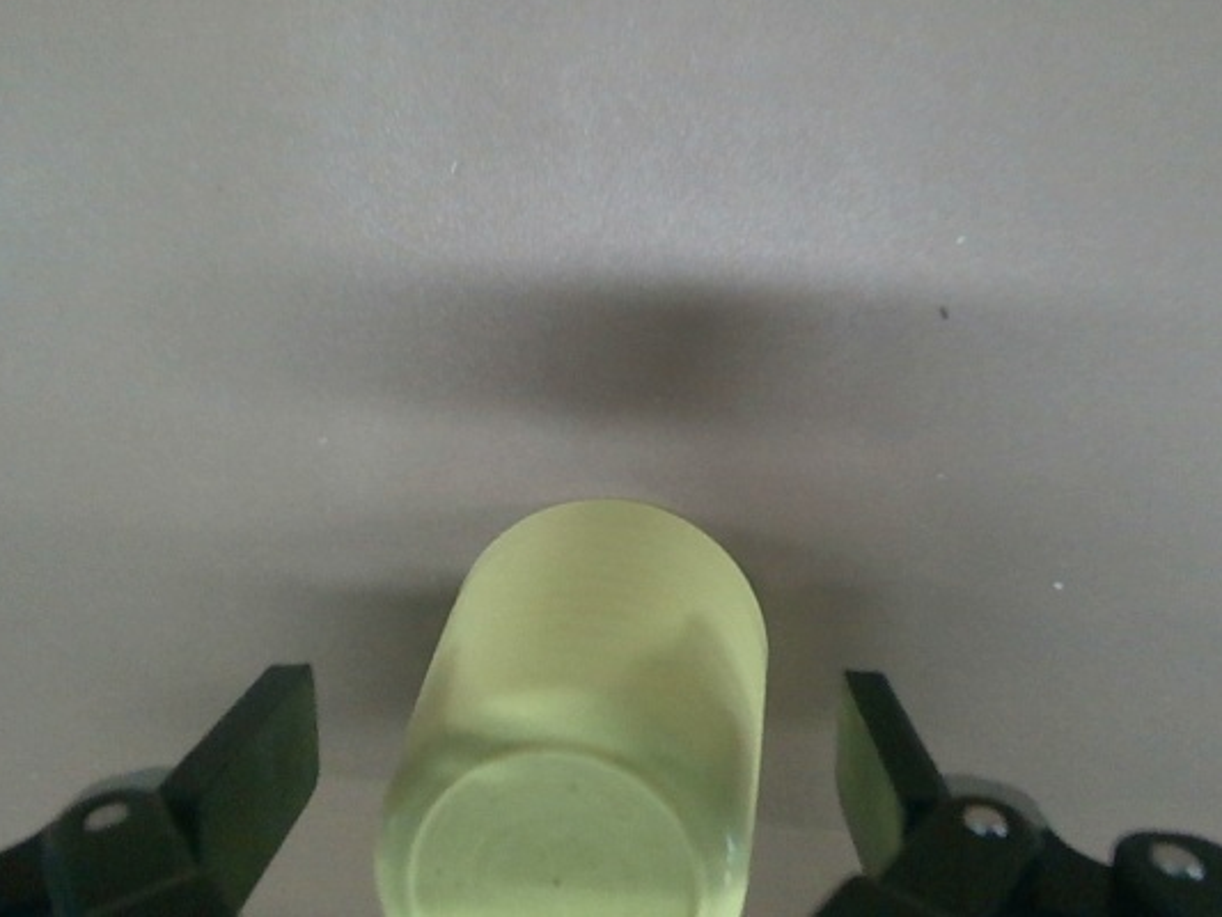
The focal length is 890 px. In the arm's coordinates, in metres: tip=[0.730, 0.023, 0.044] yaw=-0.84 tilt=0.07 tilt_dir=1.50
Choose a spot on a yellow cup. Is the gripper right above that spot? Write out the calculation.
Yellow cup: pixel (576, 780)
Spot straight below the gripper: (587, 693)
Error right in the picture: about 0.003 m
Error up in the picture: about 0.006 m (measured parallel to the ground, though from here the point appears below the landing spot)
Picture right, in the arm's axes = (cos(yaw), sin(yaw)) = (cos(-0.84), sin(-0.84)) = (0.667, -0.745)
Picture up, in the arm's axes = (-sin(yaw), cos(yaw)) = (0.745, 0.667)
Move = error right * picture right + error up * picture up = 0.003 * (0.667, -0.745) + 0.006 * (0.745, 0.667) = (0.006, 0.002) m
Goal = tip + move = (0.730, 0.023) + (0.006, 0.002) = (0.736, 0.025) m
Distance to move = sqrt(0.006^2 + 0.002^2) = 0.006 m
Lined up (within 0.02 m)? 0.006 < 0.02, so yes
